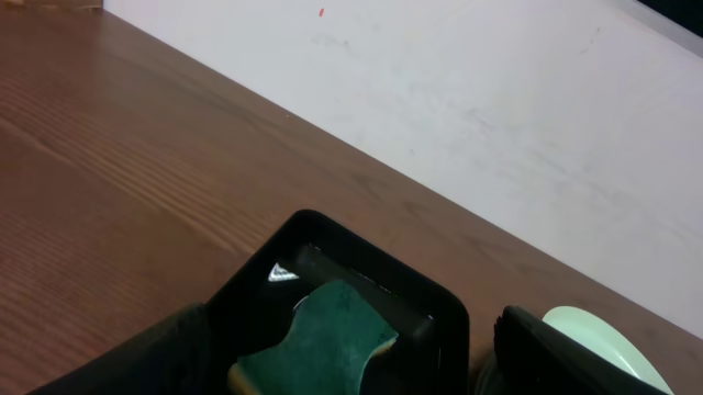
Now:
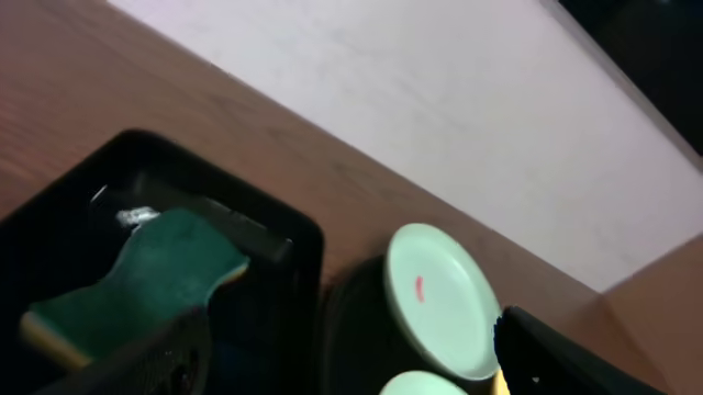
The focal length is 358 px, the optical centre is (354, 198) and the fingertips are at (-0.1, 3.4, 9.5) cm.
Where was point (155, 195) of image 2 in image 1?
[316, 266]
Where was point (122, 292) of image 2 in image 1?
[297, 355]
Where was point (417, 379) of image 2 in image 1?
out of view
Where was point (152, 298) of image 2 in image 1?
[320, 364]
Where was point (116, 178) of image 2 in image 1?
[288, 251]
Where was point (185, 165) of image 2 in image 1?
[341, 240]
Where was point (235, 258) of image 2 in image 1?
[385, 332]
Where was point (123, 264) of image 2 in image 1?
[296, 330]
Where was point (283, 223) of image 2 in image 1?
[424, 299]
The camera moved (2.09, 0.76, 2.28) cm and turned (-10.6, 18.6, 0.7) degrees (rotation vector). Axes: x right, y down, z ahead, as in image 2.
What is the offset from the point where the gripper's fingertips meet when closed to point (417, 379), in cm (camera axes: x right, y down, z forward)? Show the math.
In image 1: out of view, so can't triangulate
Estimated depth: about 31.2 cm
Right of the camera: about 5.6 cm
Down from the camera: about 15.9 cm
Offset = (right, down, depth) - fingertips = (5.6, 15.9, 31.2) - (-0.1, 3.4, 9.5) = (5.7, 12.5, 21.7) cm
Between the fingers? no
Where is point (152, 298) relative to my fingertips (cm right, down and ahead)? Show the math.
In image 1: (320, 364)
Lens distortion: small
Corrected for the turn = (320, 364) rotated by (10.6, -18.6, -0.7) degrees = (203, 300)
Parallax in x = 203 - 152 = 51 px
Pixels from centre = 203 - 354 = -151 px
Depth = (focal length * move right - pixels from centre * move ahead) / parallax = (358 * 2.09 - (-151) * 2.28) / 51 = (748.22 - (-344.28)) / 51 = 1092.5 / 51 = 21.4 cm
Right of the camera: about -12.2 cm
Down from the camera: about 6.1 cm
Offset = (right, down, depth) - fingertips = (-12.2, 6.1, 21.4) - (-0.1, 3.4, 9.5) = (-12.1, 2.7, 11.9) cm
Between the fingers? no
